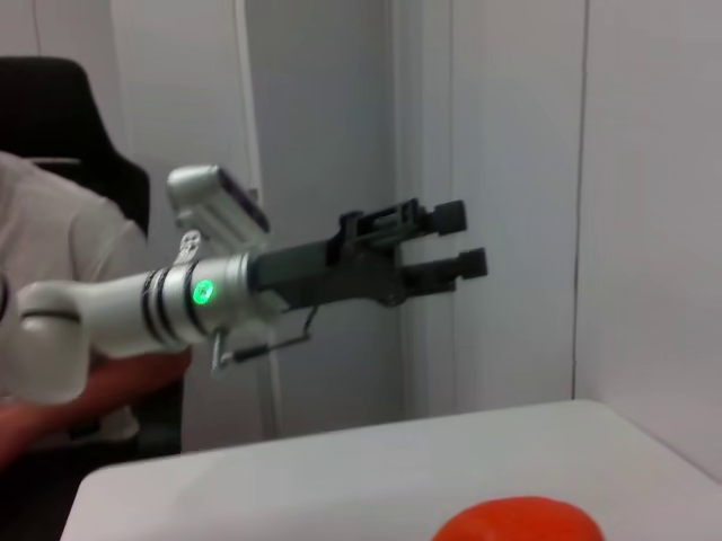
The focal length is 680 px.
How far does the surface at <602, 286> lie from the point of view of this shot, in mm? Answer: 780 millimetres
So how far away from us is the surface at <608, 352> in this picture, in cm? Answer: 78.3 centimetres
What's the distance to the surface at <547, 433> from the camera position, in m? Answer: 0.742 metres
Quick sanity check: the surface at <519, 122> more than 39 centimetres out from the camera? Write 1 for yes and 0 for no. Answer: 1
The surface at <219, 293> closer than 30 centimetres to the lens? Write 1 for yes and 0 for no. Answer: 0
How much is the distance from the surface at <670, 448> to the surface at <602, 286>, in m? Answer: 0.186 metres
